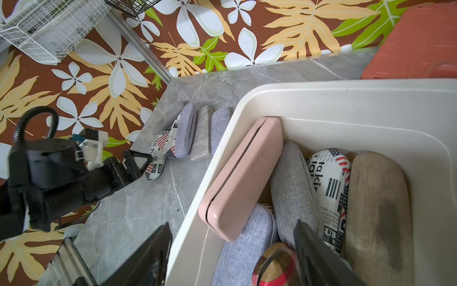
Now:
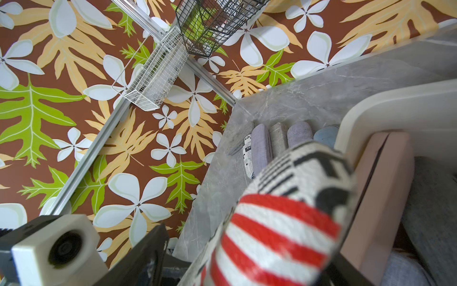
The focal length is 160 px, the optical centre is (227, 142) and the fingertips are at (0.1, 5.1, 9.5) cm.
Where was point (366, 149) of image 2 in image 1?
[251, 128]
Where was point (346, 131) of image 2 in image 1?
[238, 113]
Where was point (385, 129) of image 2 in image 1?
[268, 115]
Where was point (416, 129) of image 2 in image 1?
[283, 117]
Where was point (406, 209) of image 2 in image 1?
[272, 175]
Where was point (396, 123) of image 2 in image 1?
[273, 111]
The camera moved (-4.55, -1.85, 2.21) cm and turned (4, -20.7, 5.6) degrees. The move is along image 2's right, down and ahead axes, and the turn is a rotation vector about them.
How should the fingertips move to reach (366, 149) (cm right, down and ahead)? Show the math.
In image 1: (251, 128)
Lens distortion: small
With the camera's turn undone = (251, 128) rotated by (-4, 20.7, -5.6) degrees = (315, 133)
Shift in x = 315 - 366 = -51 px
Pixels from centre = 315 - 227 = 88 px
Depth = (focal length * move right - pixels from centre * move ahead) / shift = (160 * (-4.55) - 88 * 2.21) / (-51) = (-728 - 194.48) / (-51) = -922.48 / (-51) = 18.1 cm
Right of the camera = (x - centre x) * depth / focal length = (366 - 227) * 18.1 / 160 = 15.7 cm
Down from the camera = (y - centre y) * depth / focal length = (149 - 142) * 18.1 / 160 = 0.8 cm
Offset = (right, down, depth) - fingertips = (15.7, 0.8, 18.1) - (0.1, 5.1, 9.5) = (15.6, -4.3, 8.6) cm
Between the fingers? no
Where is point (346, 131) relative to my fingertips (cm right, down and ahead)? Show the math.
In image 1: (238, 113)
Lens distortion: small
With the camera's turn undone = (238, 113) rotated by (-4, 20.7, -5.6) degrees = (297, 118)
Shift in x = 297 - 346 = -49 px
Pixels from centre = 297 - 227 = 70 px
Depth = (focal length * move right - pixels from centre * move ahead) / shift = (160 * (-4.55) - 70 * 2.21) / (-49) = (-728 - 154.7) / (-49) = -882.7 / (-49) = 18.0 cm
Right of the camera = (x - centre x) * depth / focal length = (346 - 227) * 18.0 / 160 = 13.4 cm
Down from the camera = (y - centre y) * depth / focal length = (131 - 142) * 18.0 / 160 = -1.2 cm
Offset = (right, down, depth) - fingertips = (13.4, -1.2, 18.0) - (0.1, 5.1, 9.5) = (13.3, -6.3, 8.5) cm
Between the fingers? no
